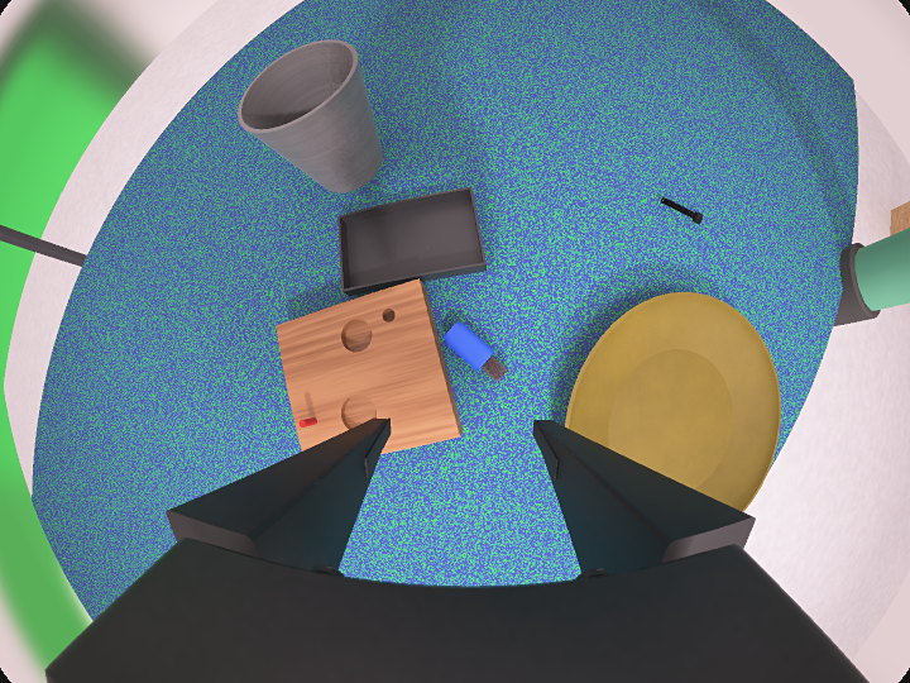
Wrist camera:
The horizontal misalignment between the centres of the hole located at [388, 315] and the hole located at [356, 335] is 2.6 centimetres.
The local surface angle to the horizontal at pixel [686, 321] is 30 degrees.
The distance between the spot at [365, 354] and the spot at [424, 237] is 9.9 centimetres.
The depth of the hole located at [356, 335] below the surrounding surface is 0.8 centimetres.
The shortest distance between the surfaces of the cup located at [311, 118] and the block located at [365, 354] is 9.9 centimetres.
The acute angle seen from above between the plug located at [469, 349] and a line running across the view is 42 degrees.
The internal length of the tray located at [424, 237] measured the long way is 10.2 centimetres.
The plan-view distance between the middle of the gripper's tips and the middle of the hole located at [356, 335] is 9.1 centimetres.
